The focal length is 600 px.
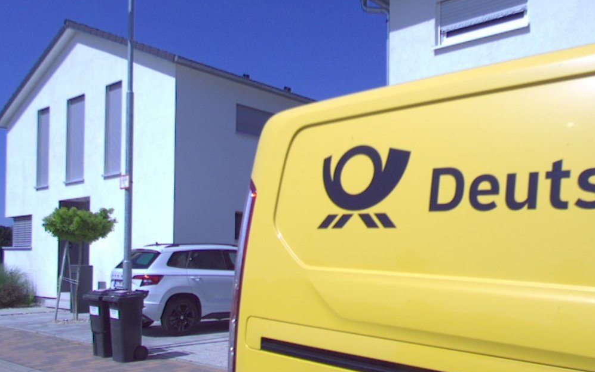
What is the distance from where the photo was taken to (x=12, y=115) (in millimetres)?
19294

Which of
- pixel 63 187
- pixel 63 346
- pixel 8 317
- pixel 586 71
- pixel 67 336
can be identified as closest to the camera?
pixel 586 71

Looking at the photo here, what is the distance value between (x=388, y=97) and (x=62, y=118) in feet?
54.0

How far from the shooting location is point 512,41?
142 centimetres

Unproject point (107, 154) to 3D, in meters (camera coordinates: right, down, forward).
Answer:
(-4.86, -0.75, 15.41)

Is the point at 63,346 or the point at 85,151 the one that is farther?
the point at 85,151

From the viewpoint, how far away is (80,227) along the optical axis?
40.3 ft

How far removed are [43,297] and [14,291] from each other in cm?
92

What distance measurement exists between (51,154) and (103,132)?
2.88m

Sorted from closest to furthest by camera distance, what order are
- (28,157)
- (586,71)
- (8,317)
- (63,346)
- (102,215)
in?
(586,71) < (63,346) < (8,317) < (102,215) < (28,157)

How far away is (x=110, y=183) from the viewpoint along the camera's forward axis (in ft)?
49.3

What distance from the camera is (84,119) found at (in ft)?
52.7

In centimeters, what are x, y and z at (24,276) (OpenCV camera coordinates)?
(-813, 266, 1769)

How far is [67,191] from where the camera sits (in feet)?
54.4

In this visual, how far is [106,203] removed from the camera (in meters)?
15.1

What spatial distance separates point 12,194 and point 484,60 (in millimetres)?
19926

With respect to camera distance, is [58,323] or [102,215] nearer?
[58,323]

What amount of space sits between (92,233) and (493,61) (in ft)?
39.6

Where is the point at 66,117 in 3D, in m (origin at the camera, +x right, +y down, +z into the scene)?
(-6.43, -1.82, 16.90)

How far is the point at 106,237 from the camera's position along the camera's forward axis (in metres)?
13.2

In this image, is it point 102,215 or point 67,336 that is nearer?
point 67,336

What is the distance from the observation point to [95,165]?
15.6 metres

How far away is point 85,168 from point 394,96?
1506 centimetres
